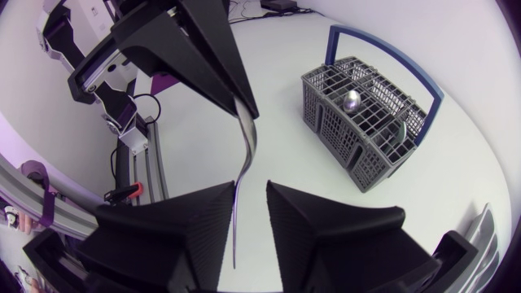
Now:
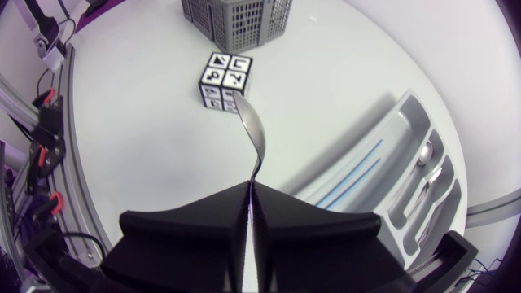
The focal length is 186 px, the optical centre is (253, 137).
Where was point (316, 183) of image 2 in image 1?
out of view
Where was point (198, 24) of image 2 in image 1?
[327, 143]
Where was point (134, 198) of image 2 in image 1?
out of view
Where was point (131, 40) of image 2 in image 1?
[241, 142]
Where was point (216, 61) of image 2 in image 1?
hidden
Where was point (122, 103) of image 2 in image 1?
[251, 236]
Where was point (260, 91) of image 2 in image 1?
hidden
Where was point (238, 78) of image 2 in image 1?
hidden
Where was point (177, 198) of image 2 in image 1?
out of view
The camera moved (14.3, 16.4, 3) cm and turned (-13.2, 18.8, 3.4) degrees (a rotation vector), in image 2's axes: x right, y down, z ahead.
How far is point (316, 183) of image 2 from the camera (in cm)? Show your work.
Match in image 1: out of view, so can't triangulate
Estimated depth ≈ 20.3 cm
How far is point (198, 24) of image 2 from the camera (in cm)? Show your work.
Match in image 1: (327, 143)
Lens distortion: too large to triangulate
Estimated depth ≈ 32.8 cm
